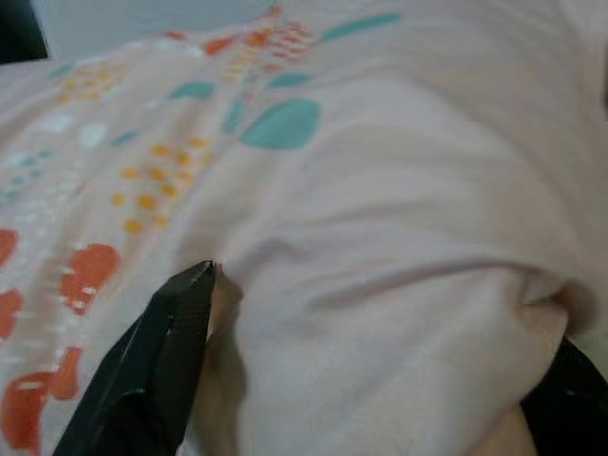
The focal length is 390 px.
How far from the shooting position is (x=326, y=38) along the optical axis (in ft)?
0.521

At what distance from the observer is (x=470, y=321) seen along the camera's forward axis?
6.4 cm

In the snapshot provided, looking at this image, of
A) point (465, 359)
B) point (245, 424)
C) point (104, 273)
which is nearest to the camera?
point (465, 359)

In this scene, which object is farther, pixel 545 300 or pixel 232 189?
pixel 232 189

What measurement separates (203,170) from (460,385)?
0.327 feet

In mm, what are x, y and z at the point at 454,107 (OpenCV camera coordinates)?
(35, -27, 90)

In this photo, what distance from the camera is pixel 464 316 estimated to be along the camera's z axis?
6.4 cm

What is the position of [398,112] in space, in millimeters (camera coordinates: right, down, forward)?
(23, -27, 94)

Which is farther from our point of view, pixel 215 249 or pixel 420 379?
pixel 215 249

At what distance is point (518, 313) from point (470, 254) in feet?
0.042

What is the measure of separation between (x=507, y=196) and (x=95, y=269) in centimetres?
11.6

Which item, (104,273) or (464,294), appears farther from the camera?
(104,273)

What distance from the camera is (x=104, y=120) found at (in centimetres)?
17.5

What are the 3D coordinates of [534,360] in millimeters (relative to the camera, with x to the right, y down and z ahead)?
(40, 24, 66)

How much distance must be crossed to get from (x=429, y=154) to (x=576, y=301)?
0.134 feet

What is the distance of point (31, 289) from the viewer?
0.398 feet

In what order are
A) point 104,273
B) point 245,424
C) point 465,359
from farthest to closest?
point 104,273 > point 245,424 > point 465,359

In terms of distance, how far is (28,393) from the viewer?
107mm

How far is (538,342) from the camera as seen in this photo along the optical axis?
6.6 cm

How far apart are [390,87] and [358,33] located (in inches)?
2.31

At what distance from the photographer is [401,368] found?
6.4 cm

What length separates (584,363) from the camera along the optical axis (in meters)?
0.067

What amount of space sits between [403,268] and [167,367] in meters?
0.050
